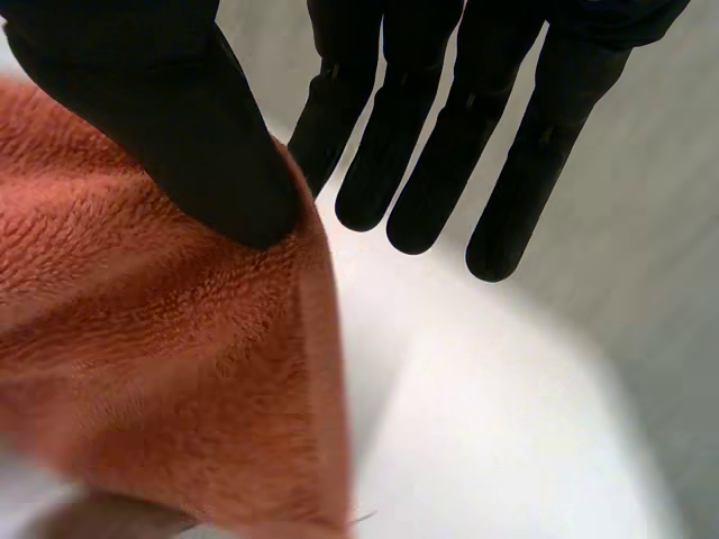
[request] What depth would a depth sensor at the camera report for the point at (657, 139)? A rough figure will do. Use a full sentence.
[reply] The point at (657, 139) has a depth from the camera of 0.47 metres.
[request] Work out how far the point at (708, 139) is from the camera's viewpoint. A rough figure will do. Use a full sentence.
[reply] The picture puts the point at (708, 139) at a depth of 0.46 metres.
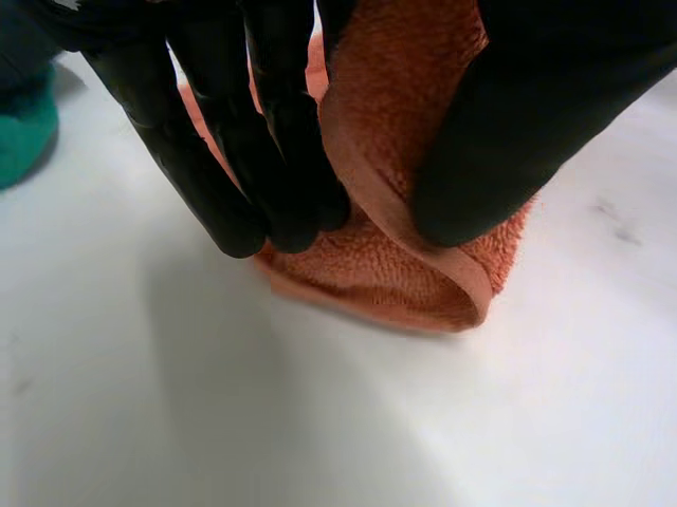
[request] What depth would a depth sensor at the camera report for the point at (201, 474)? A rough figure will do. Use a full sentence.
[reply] The point at (201, 474) has a depth from the camera of 0.13 metres.
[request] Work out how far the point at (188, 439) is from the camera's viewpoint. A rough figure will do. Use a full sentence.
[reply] The picture puts the point at (188, 439) at a depth of 0.13 metres.
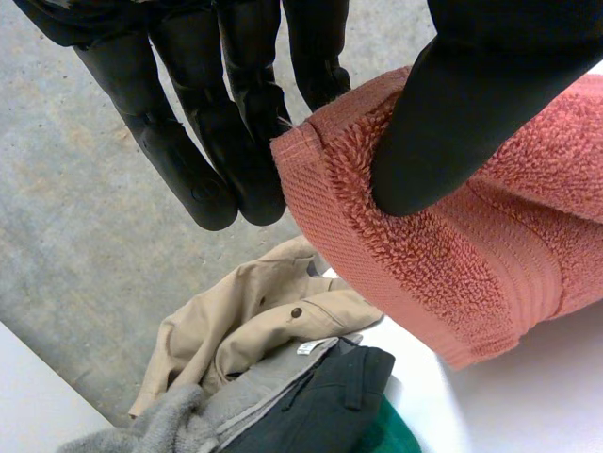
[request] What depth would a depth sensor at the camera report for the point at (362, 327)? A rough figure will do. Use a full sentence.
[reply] The point at (362, 327) has a depth from the camera of 0.47 metres.
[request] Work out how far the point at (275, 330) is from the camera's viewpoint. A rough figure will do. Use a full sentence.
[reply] The picture puts the point at (275, 330) at a depth of 0.49 metres.
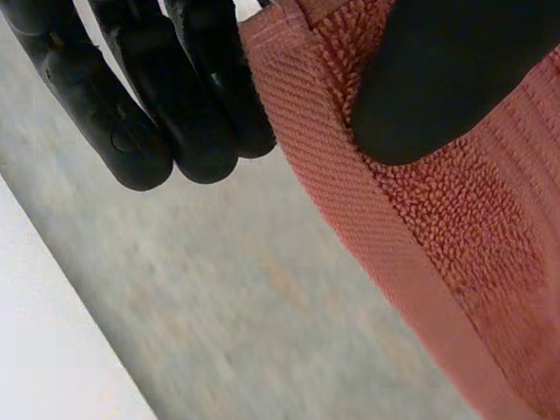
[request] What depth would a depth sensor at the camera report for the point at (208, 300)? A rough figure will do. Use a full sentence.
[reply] The point at (208, 300) has a depth from the camera of 0.61 metres.
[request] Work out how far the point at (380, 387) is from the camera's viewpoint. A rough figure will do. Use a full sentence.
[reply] The picture puts the point at (380, 387) at a depth of 0.54 metres.
